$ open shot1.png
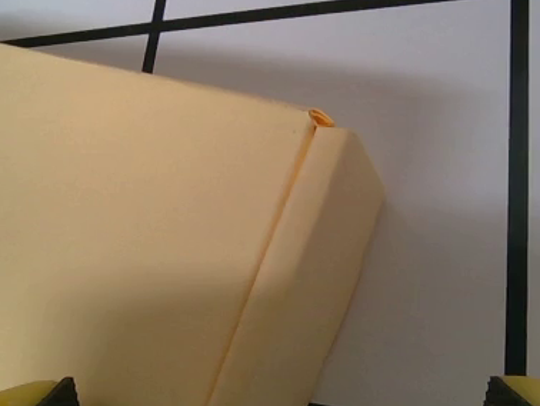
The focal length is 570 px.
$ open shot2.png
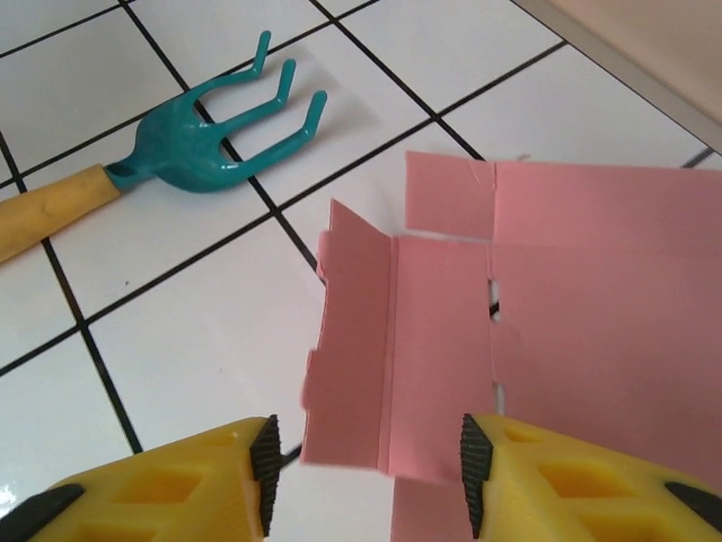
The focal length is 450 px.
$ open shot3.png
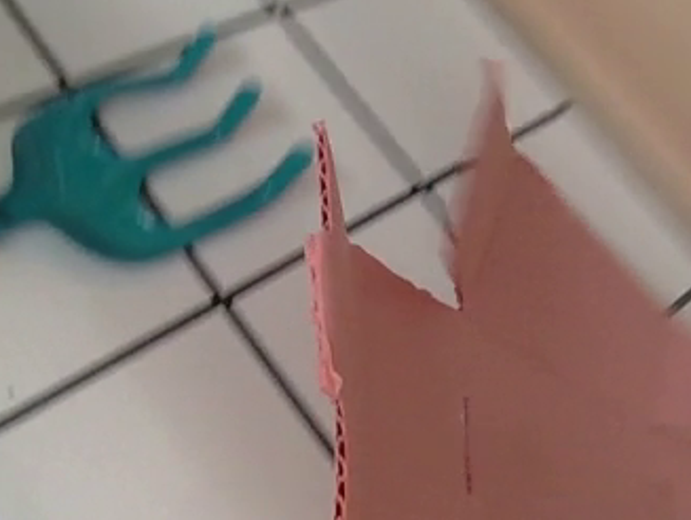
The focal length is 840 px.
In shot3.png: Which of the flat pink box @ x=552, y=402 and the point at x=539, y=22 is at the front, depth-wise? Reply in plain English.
It's the flat pink box @ x=552, y=402.

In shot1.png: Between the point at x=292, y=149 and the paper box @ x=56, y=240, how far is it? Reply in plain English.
Approximately 5.1 centimeters.

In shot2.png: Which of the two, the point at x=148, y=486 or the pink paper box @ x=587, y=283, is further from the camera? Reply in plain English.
The pink paper box @ x=587, y=283, it's more distant.

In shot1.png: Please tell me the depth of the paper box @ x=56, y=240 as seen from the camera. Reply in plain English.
The paper box @ x=56, y=240 sits about 11.0 centimeters away.

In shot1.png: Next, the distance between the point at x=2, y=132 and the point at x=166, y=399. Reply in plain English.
They're about 7.0 centimeters apart.

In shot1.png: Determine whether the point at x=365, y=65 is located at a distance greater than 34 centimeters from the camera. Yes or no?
No.

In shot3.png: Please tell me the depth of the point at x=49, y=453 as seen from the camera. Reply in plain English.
Depth: 24.4 centimeters.

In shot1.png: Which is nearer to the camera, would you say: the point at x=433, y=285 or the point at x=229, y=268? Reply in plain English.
The point at x=229, y=268 sits closer.

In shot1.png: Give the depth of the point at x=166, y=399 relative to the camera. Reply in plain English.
The point at x=166, y=399 sits about 9.3 centimeters away.

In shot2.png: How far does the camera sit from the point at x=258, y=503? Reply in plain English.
I'd estimate 8.0 centimeters.

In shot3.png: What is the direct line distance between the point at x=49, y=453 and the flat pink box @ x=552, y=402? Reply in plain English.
~17.8 centimeters

